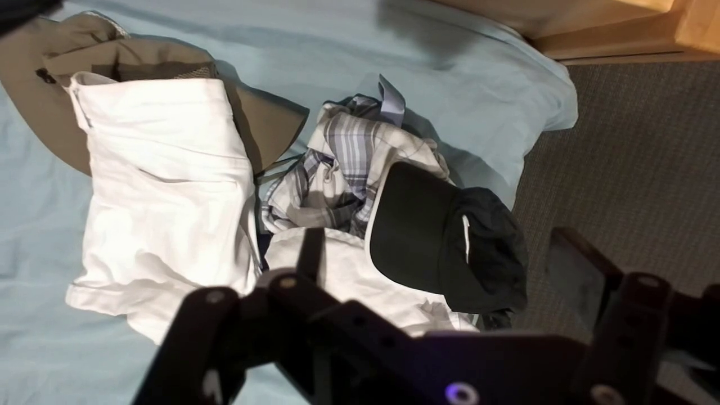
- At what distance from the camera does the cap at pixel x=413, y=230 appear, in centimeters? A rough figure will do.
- About 39 cm.
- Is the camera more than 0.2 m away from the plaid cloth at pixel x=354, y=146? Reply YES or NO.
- YES.
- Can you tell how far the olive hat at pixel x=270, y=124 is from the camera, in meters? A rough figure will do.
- About 0.50 m.
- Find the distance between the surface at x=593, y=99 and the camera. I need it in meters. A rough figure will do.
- About 1.26 m.
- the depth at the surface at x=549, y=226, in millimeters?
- About 1388 mm.
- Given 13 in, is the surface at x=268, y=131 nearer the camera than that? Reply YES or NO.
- NO.
